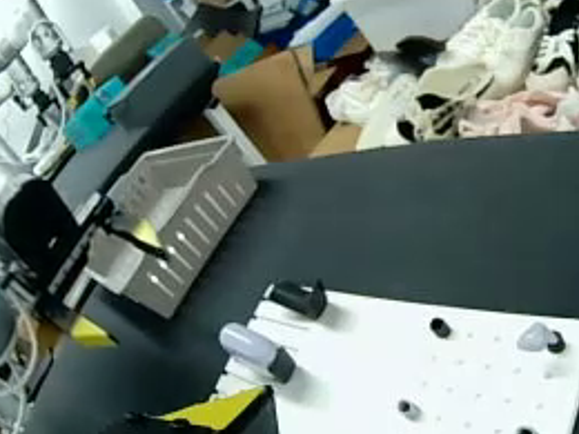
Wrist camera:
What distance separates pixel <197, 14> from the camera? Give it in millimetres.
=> approximately 4476mm
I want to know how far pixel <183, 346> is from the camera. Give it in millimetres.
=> approximately 506mm
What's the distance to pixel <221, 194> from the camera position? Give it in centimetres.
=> approximately 60.3cm
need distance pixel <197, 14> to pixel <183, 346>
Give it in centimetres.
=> approximately 461.3cm
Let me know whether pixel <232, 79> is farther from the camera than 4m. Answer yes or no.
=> no
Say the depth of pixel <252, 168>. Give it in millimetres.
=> approximately 699mm
